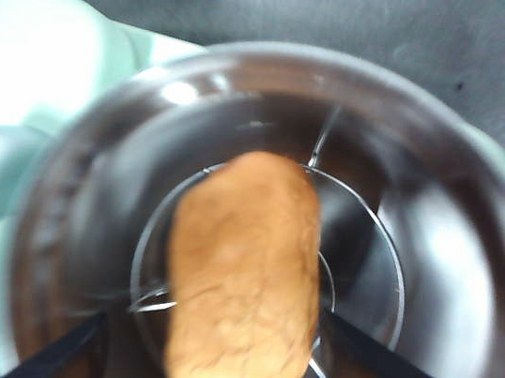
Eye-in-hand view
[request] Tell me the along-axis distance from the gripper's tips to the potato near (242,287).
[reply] 0.012 m.
